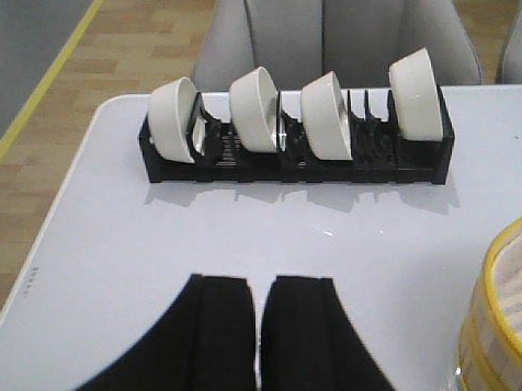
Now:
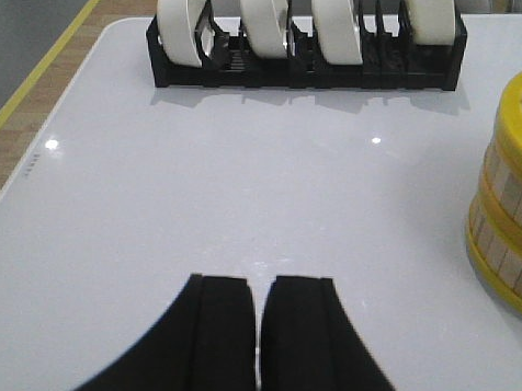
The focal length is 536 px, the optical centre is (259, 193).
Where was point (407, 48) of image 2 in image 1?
[396, 140]
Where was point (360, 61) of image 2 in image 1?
[349, 157]
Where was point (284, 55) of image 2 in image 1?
[274, 150]
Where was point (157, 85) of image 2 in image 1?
[151, 181]
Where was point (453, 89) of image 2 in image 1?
[443, 183]
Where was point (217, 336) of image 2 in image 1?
on the gripper
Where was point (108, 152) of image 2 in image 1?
[103, 264]
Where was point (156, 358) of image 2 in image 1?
on the gripper
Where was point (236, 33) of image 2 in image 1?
[228, 119]
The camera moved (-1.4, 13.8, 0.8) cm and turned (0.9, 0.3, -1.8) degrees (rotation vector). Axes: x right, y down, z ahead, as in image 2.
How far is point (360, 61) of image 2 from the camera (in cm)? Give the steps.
In image 1: (349, 157)
Lens distortion: small
Without the rotation = (349, 157) rotated by (-0.9, -0.3, 1.8) degrees = (347, 168)
Parallax in y = 168 - 61 = 107 px
Pixels from centre = 168 - 193 = -25 px
Depth = (focal length * move down - pixels from centre * move ahead) / parallax = (536 * 13.8 - (-25) * 0.8) / 107 = (7396.8 - (-20)) / 107 = 7416.8 / 107 = 69.3 cm
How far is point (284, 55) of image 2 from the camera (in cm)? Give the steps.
In image 1: (274, 150)
Lens distortion: small
Without the rotation = (274, 150) rotated by (-0.9, -0.3, 1.8) degrees = (272, 159)
Parallax in y = 159 - 55 = 104 px
Pixels from centre = 159 - 193 = -34 px
Depth = (focal length * move down - pixels from centre * move ahead) / parallax = (536 * 13.8 - (-34) * 0.8) / 104 = (7396.8 - (-27.2)) / 104 = 7424 / 104 = 71.4 cm
